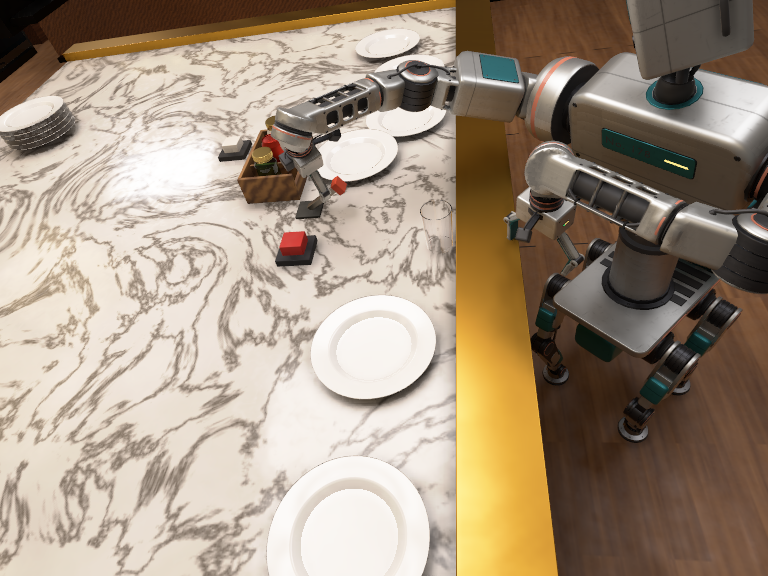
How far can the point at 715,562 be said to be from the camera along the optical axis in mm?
1500

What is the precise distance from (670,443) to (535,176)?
1.33 metres

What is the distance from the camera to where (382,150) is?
1539 millimetres

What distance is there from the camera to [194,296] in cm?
126.1

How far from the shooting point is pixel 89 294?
1333 mm

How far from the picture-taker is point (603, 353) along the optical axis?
152.3cm

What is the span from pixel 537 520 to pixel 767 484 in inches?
52.48

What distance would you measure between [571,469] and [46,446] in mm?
1524

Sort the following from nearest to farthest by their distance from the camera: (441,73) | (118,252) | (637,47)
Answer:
(637,47) → (441,73) → (118,252)

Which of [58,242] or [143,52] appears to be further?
[143,52]

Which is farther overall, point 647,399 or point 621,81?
point 647,399

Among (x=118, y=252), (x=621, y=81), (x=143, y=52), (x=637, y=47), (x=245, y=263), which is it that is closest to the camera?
(x=637, y=47)

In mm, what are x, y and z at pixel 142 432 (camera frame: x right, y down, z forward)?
(-479, 286, 1019)

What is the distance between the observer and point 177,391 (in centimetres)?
107.3

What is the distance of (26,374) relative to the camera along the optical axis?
1178mm

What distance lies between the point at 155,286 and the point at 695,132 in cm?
125.3

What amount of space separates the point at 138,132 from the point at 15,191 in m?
0.46

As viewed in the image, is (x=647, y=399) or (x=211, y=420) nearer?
(x=211, y=420)

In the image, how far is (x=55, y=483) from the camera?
0.97m

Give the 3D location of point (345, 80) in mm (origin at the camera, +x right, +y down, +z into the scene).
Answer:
(-144, -777, 1924)

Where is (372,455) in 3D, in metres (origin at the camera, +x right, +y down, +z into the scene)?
(-0.020, 0.295, 0.907)

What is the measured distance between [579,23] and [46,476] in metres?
4.45

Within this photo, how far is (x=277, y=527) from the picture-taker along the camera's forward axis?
831 mm
